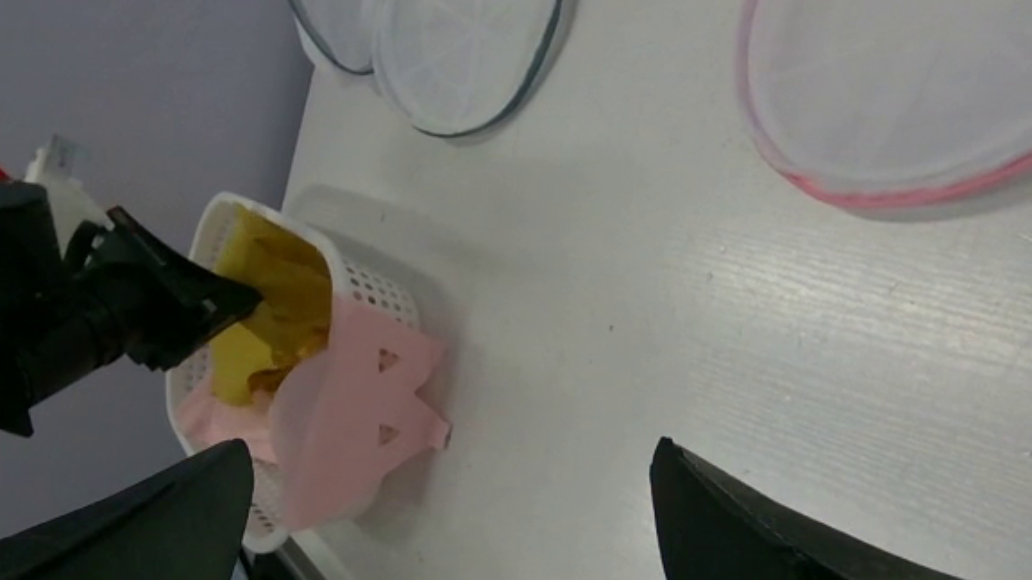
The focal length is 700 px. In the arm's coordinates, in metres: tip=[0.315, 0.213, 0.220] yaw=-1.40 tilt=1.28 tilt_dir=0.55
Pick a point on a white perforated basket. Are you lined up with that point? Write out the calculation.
White perforated basket: at (358, 281)
Where the gripper would land if lowered straight down: (874, 487)
Error right in the image ≈ -0.289 m
Error up in the image ≈ 0.148 m
Image right, in the arm's axes = (cos(yaw), sin(yaw)) = (cos(-1.40), sin(-1.40)) = (0.170, -0.985)
Image up, in the arm's axes = (-sin(yaw), cos(yaw)) = (0.985, 0.170)
Move = error right * image right + error up * image up = -0.289 * (0.170, -0.985) + 0.148 * (0.985, 0.170) = (0.097, 0.310) m
New position = tip + move = (0.315, 0.213) + (0.097, 0.310) = (0.412, 0.523) m
Distance to move = sqrt(0.097^2 + 0.310^2) = 0.325 m
Lined up (within 0.02 m)? 0.325 >= 0.02, so no
